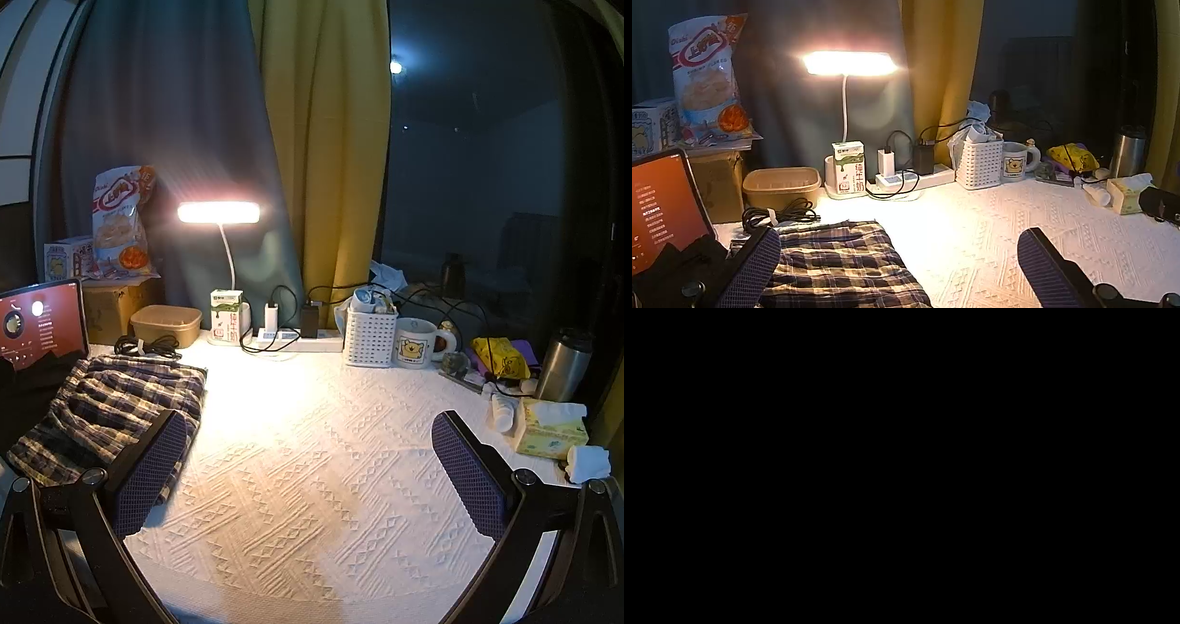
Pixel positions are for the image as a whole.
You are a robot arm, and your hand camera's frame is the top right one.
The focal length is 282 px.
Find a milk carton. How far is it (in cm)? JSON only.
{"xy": [850, 169], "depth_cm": 59.3}
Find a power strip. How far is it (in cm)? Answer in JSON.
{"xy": [910, 179], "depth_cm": 65.0}
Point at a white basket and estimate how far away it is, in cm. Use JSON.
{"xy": [978, 158], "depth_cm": 62.1}
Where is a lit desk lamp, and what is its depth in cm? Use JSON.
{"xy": [849, 63], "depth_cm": 49.1}
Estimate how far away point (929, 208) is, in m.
0.563
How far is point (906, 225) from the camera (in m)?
0.503
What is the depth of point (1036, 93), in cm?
91.2
